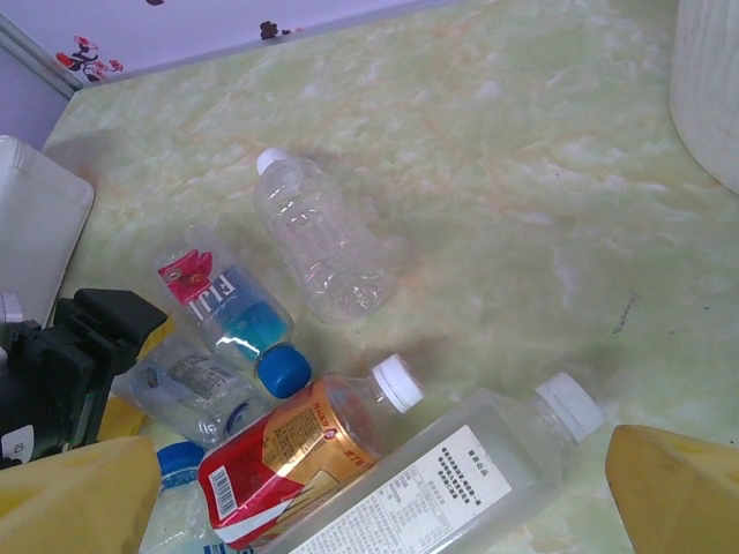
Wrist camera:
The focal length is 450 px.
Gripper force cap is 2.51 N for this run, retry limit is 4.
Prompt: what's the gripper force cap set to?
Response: The gripper force cap is 2.51 N.

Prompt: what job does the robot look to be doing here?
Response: Picking up or sorting plastic bottles

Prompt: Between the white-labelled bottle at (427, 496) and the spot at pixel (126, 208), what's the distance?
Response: 45.2 centimetres

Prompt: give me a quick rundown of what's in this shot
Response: Several plastic bottles lie on a green marbled surface, with yellow gripper fingers at the bottom corners, a black device at left and pale containers at the edges.

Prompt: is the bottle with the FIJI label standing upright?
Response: No, it's lying on its side.

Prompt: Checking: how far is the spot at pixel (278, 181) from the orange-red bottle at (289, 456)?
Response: 18.7 centimetres

